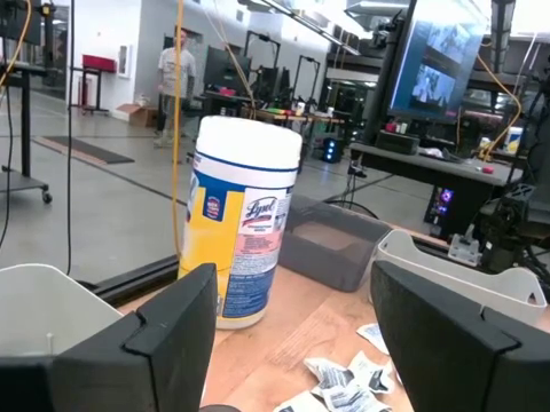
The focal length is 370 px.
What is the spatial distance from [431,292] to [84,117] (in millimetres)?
6120

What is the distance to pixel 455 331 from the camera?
6.9 centimetres

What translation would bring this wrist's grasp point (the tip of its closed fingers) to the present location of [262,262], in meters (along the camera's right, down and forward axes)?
(-0.018, 0.038, 0.270)

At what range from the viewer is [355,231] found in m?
0.612

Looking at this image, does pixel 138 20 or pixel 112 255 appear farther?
pixel 138 20

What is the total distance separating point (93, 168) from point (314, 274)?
3.631 metres

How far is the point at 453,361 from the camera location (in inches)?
2.74

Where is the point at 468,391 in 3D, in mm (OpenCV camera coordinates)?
(34, 33, 66)

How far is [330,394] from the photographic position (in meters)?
0.327

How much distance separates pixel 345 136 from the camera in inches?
197.25

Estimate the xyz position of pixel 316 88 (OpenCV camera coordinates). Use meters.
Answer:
(0.566, -1.610, 5.138)

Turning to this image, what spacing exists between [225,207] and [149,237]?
86.77 inches

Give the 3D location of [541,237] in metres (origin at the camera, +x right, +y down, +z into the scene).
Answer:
(0.437, 0.052, 0.624)

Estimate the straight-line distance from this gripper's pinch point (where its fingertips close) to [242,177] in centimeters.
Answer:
23.7

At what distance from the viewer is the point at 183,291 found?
83mm

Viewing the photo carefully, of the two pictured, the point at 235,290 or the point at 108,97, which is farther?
the point at 108,97

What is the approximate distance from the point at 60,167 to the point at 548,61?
12.185ft

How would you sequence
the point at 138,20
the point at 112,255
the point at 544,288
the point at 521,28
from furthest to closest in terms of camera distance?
the point at 138,20 > the point at 521,28 > the point at 112,255 > the point at 544,288

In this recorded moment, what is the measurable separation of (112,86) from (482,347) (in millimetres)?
6168

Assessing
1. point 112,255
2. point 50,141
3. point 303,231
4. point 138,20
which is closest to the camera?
point 303,231

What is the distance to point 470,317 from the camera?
2.79 inches

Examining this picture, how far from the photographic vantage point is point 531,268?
677 millimetres

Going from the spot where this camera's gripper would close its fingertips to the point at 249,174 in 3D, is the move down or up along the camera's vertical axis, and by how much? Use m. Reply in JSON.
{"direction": "up", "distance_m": 0.049}

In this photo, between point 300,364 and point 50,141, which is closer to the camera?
point 300,364

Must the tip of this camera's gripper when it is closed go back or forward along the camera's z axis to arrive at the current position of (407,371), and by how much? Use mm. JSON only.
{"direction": "back", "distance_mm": 23}

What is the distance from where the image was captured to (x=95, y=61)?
17.423ft

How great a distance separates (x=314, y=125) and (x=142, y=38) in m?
2.789
